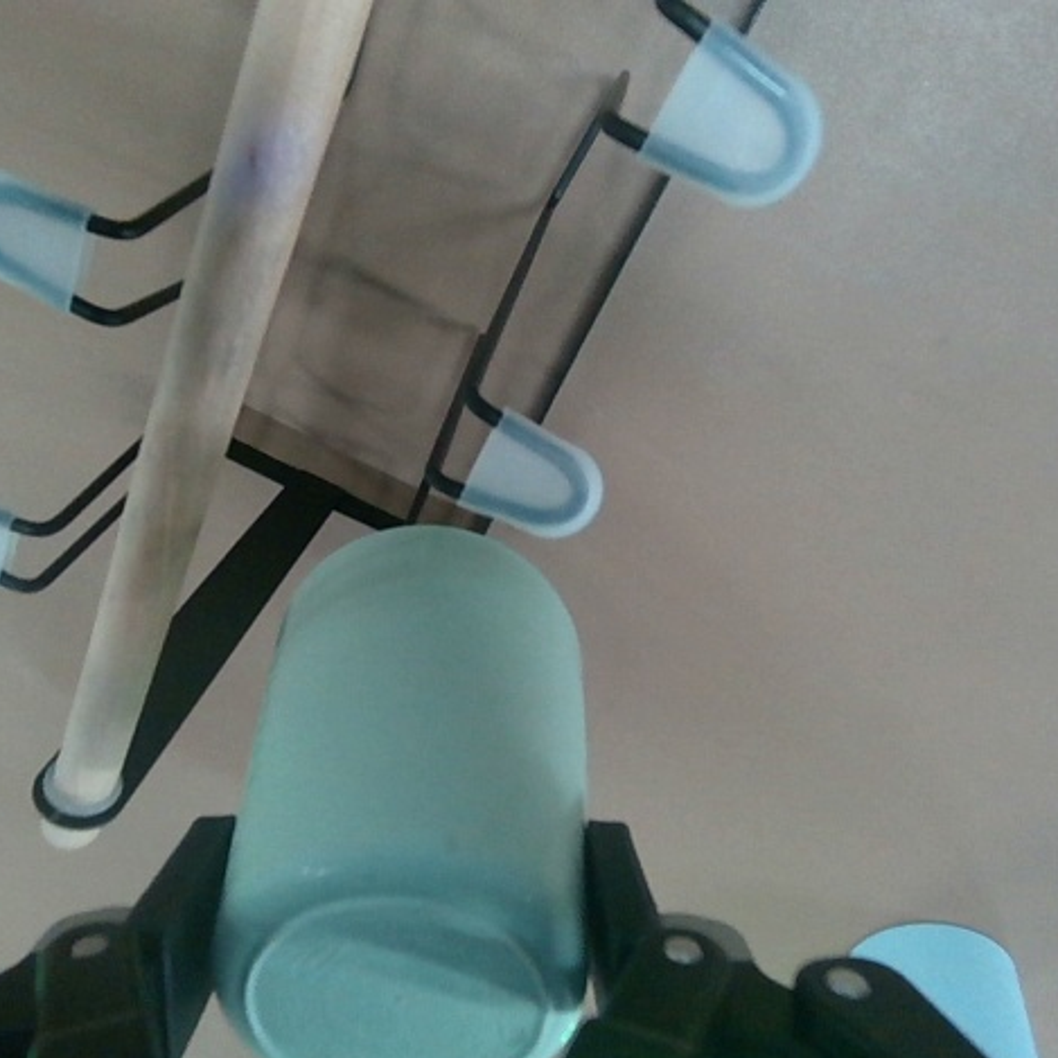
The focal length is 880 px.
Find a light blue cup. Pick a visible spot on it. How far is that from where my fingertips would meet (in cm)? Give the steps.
Where the fingertips would meet: at (417, 862), depth ≈ 16.4 cm
Light blue cup: at (402, 946), depth ≈ 12.1 cm
Forward = object depth - fingertip depth = 12.1 - 16.4 = -4.3 cm
Right of the fingertips ≈ 0.1 cm
Down from the fingertips ≈ -0.4 cm
Distance = √(forward² + right² + down²) = √((-4.3)² + 0.1² + (-0.4)²) = 4.3 cm
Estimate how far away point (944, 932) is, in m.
0.396
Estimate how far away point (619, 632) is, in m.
0.351
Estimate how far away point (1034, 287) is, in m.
0.264
